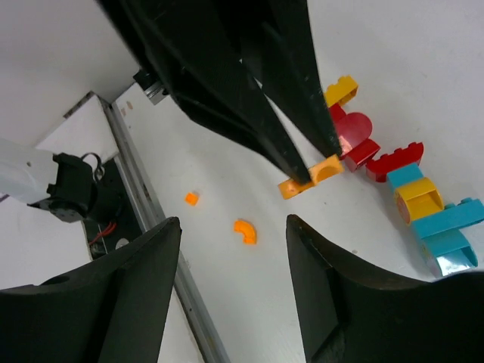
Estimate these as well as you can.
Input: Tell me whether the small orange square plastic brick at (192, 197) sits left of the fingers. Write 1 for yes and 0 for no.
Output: 1
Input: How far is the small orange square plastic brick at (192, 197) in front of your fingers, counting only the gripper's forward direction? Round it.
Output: 20 cm.
